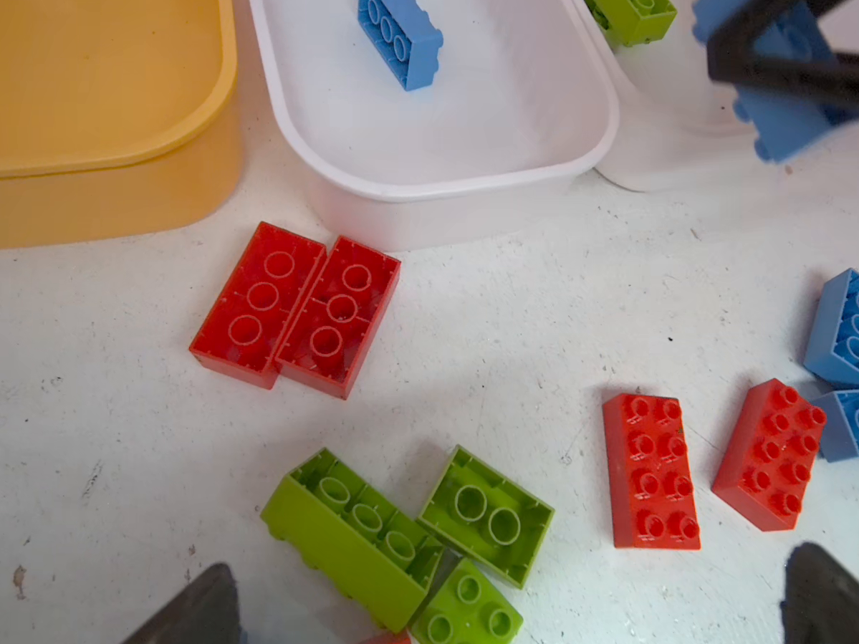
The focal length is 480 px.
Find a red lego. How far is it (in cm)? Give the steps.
Position in the image: (775, 439)
Edges: (749, 519), (795, 390)
Size in pixels = √((795 - 749)² + (519 - 390)²) = 137 px
Real size ≈ 6.6 cm
Distance from the camera = focal length · real size / size in pixels = 480 · 6.6 / 137 = 23.1 cm
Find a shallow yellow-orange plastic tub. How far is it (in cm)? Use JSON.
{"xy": [11, 51], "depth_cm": 25.5}
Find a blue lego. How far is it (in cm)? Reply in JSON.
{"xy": [392, 18], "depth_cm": 28.6}
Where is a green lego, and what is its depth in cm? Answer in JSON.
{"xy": [483, 513], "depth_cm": 20.3}
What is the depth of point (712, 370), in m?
0.270
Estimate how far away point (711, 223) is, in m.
0.313
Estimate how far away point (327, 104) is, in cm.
28.2
